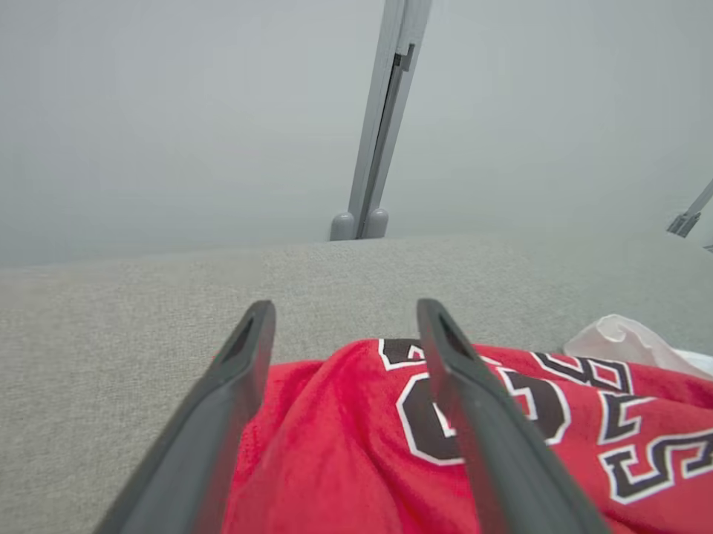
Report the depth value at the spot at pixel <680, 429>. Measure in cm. 16.1 cm
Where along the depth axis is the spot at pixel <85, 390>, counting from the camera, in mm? 176 mm
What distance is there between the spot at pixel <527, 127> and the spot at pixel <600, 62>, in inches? 5.1 in
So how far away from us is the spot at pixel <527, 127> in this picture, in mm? 533 mm
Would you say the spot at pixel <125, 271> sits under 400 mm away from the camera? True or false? true
